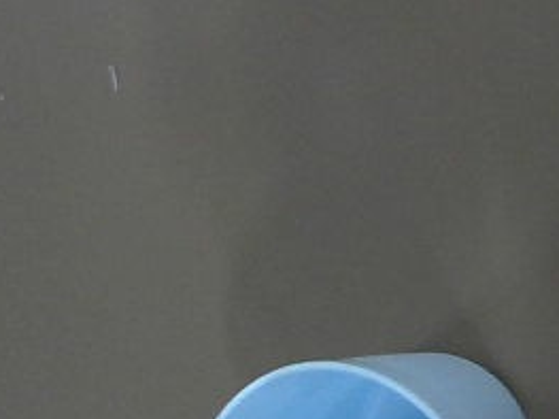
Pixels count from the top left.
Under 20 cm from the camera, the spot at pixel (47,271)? No
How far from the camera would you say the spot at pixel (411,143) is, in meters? 0.30 m
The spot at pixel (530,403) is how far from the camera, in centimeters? 29 cm
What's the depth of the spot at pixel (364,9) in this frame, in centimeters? 31 cm
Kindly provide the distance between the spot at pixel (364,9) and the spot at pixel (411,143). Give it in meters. 0.05 m
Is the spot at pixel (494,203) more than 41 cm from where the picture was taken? No
